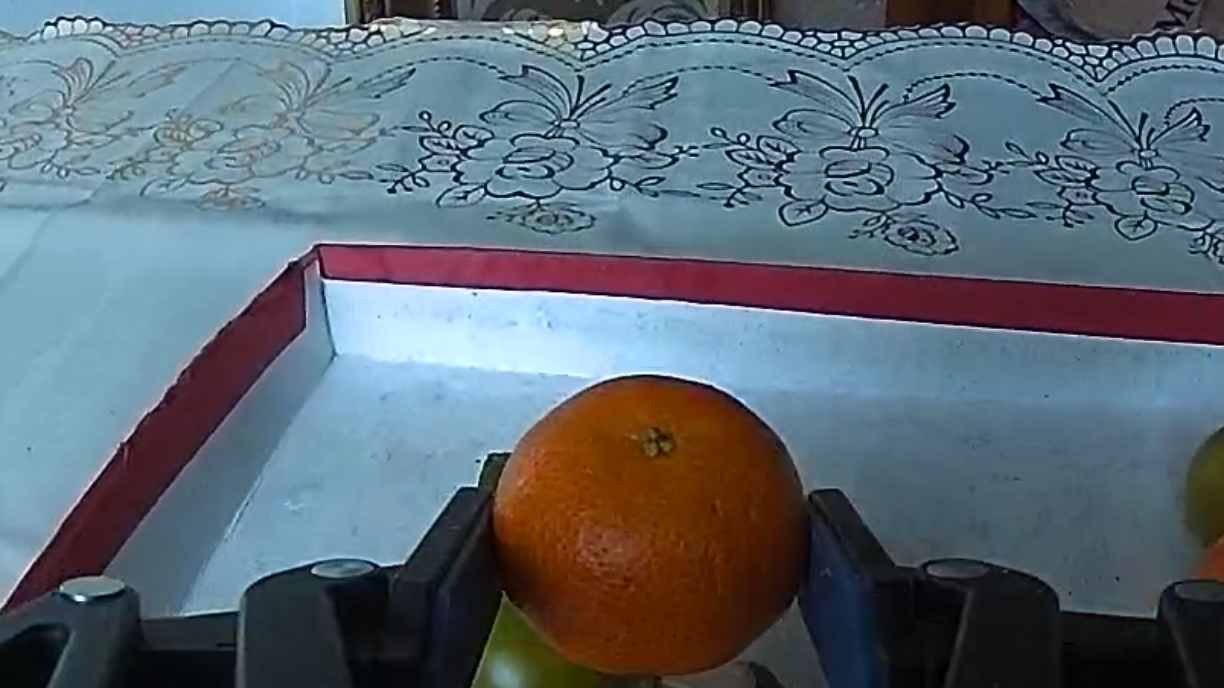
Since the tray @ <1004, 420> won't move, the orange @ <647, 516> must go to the right in the image to meet it.
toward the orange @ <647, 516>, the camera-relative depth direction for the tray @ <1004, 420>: closer
